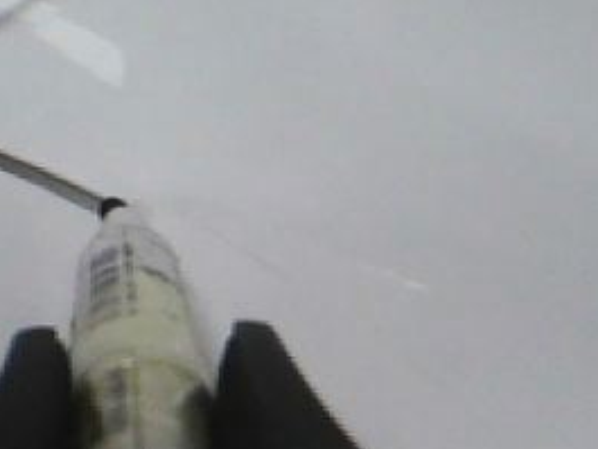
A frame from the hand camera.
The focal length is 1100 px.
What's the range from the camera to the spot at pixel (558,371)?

0.17 m

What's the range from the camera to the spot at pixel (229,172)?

0.18 m

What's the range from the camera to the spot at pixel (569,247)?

0.17 m

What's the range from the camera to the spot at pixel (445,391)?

0.17 m

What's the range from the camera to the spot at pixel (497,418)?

0.17 m

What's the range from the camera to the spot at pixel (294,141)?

0.18 m

